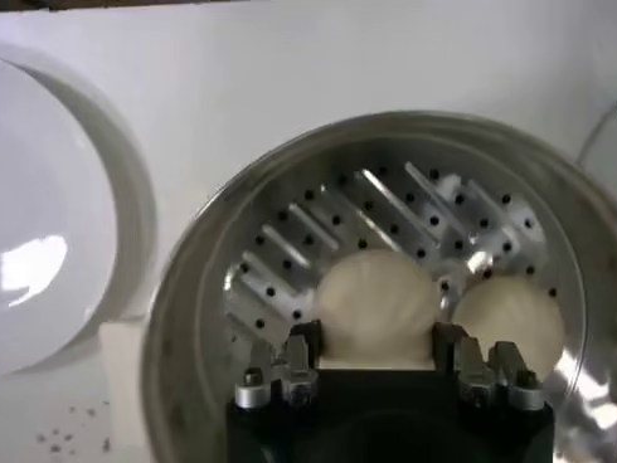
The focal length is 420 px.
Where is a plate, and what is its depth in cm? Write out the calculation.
Pixel: (11, 240)
Edges: (32, 78), (32, 364)
Size in pixels = 364 − 78 = 286 px
Real size ≈ 28.0 cm
Depth = focal length × real size / size in pixels = 420 × 28.0 / 286 = 41.1 cm
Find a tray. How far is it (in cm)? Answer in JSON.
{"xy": [383, 208], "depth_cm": 28.6}
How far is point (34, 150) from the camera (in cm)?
40.0
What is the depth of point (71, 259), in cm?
41.8
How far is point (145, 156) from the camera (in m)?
0.42
